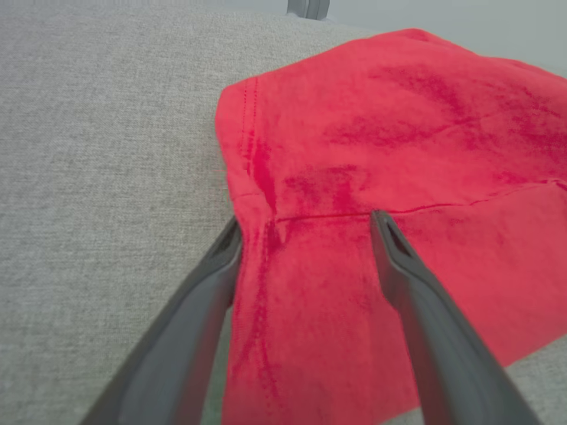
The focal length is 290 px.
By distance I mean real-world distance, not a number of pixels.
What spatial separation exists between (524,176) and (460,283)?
7.7 centimetres

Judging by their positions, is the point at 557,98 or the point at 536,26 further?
the point at 536,26

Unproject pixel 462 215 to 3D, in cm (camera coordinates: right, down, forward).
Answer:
(8.0, 0.1, 12.3)

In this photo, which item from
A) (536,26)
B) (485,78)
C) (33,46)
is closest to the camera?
(485,78)

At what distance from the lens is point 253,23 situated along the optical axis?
0.229 meters

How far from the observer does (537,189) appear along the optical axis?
137mm

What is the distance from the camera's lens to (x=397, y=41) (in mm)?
140

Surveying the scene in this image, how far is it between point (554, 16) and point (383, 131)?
2.474 ft

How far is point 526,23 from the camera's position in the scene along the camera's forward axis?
1.768 ft

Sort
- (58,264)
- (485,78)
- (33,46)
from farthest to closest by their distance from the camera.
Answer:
(33,46) > (485,78) > (58,264)

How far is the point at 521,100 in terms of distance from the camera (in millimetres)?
140

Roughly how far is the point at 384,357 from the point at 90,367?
0.332 ft

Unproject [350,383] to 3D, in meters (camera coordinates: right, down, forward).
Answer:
(0.024, 0.060, 0.101)

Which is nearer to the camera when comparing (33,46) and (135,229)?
(135,229)

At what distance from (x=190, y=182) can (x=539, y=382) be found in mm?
176

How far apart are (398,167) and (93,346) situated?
0.455 ft

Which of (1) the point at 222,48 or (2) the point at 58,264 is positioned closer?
(2) the point at 58,264

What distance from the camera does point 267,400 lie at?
0.319 ft

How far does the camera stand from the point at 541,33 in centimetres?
55.8

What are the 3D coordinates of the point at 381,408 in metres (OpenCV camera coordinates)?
(0.034, 0.069, 0.100)

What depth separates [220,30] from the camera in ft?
0.703

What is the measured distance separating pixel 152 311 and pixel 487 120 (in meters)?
0.178

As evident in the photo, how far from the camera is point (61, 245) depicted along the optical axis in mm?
116
